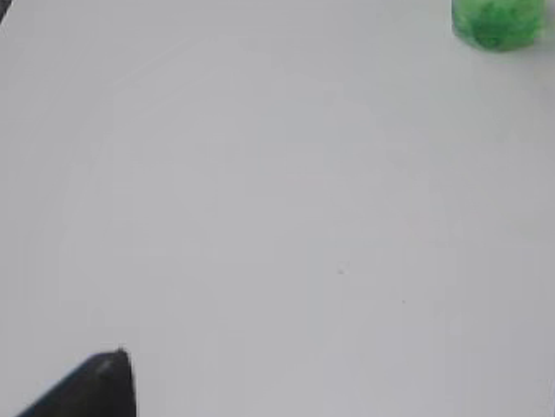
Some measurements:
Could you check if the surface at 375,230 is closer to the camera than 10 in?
No

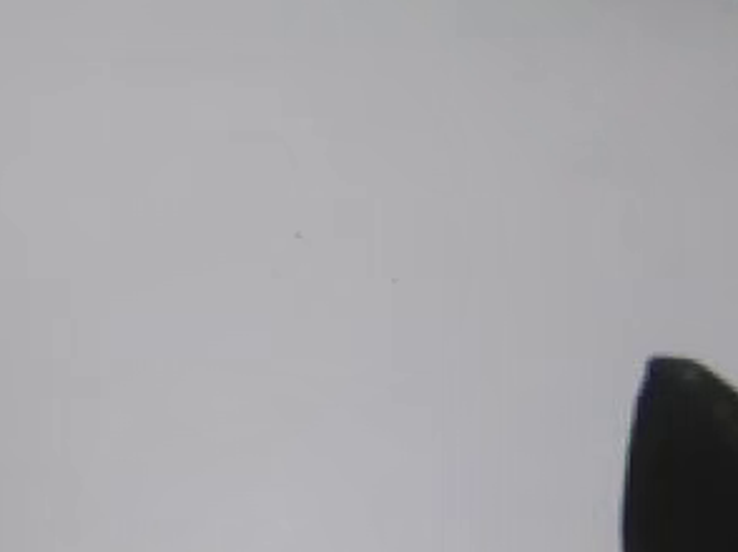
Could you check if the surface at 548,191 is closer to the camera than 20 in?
Yes

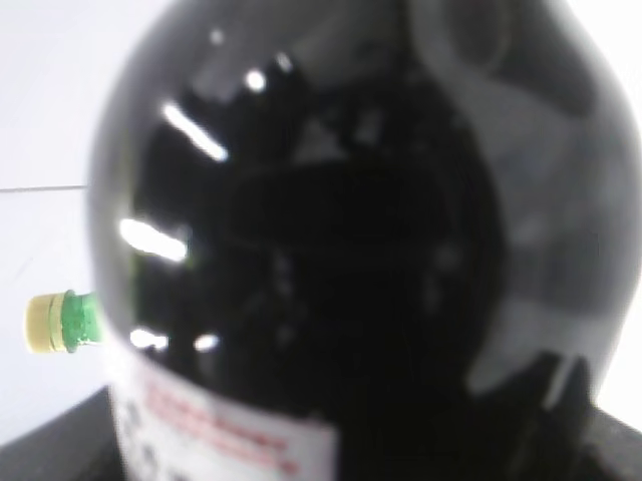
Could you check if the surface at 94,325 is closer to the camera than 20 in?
Yes

